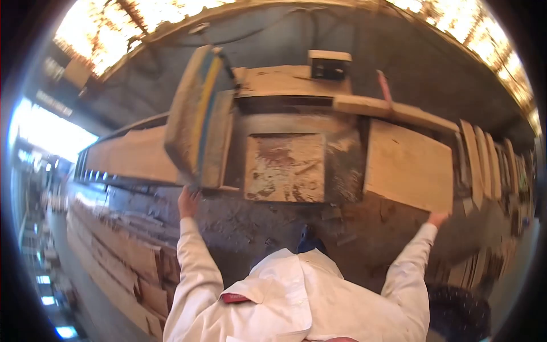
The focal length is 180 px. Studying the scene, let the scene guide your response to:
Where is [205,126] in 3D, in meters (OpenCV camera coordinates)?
(-0.248, -0.181, 0.534)

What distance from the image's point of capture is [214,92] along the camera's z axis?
57.4cm

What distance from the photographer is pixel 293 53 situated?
1.139 metres

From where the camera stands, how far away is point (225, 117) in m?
0.573

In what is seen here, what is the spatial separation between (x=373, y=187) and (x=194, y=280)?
64.1 centimetres

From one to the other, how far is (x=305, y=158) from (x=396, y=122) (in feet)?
1.413

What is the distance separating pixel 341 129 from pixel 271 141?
29.8cm

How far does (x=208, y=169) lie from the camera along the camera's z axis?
0.541 metres

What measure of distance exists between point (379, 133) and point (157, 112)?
4.805 feet

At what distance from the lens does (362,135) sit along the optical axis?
25.87 inches

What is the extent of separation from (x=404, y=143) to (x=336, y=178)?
1.120 ft

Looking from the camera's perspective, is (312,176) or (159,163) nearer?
(312,176)

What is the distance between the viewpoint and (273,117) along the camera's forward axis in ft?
2.484

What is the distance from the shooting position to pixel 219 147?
0.554 meters

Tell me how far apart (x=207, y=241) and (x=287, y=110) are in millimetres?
1420

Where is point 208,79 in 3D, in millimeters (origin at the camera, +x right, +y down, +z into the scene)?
(-245, -350, 499)

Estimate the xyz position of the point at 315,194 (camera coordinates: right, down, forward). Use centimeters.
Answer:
(14.1, 5.7, 65.5)

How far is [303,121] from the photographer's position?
2.327ft

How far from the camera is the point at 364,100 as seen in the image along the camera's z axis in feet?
1.870
